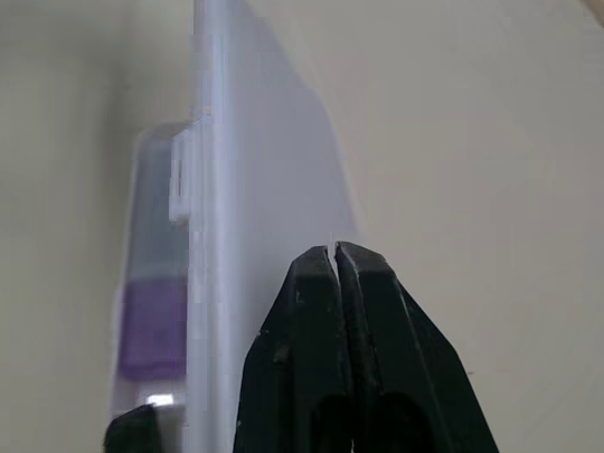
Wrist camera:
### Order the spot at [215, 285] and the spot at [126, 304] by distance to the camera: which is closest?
spot at [215, 285]

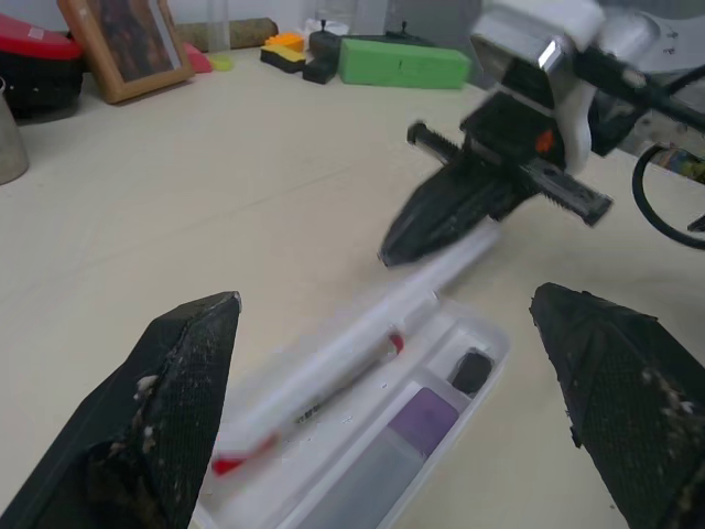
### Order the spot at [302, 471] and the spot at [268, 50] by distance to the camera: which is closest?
spot at [302, 471]

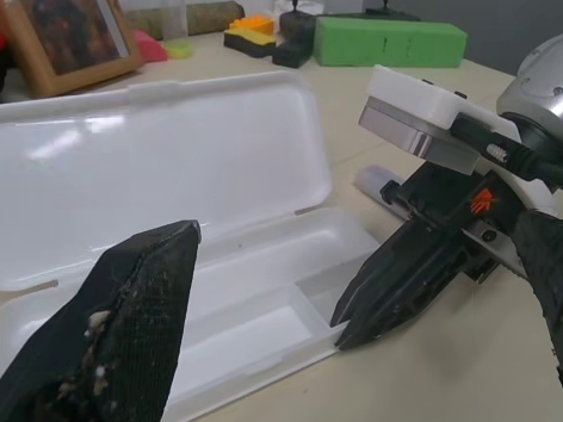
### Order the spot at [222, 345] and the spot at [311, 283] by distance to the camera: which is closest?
spot at [222, 345]

